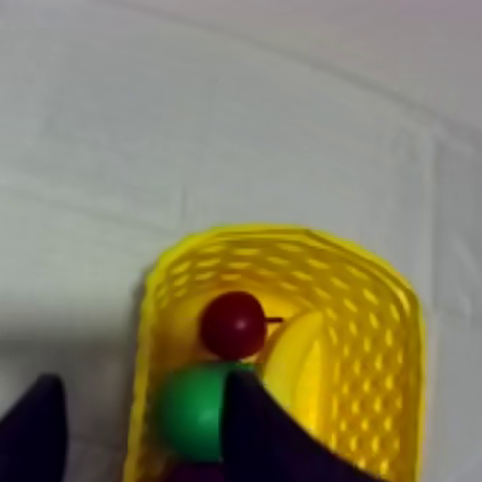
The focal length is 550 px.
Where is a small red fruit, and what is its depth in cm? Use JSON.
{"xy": [234, 316], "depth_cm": 36.1}
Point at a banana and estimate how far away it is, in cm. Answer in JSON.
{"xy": [294, 346], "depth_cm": 39.2}
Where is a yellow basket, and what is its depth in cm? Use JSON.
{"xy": [306, 271], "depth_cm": 36.1}
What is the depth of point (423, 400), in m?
0.301
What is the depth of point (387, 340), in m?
0.346
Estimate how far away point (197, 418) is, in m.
0.324
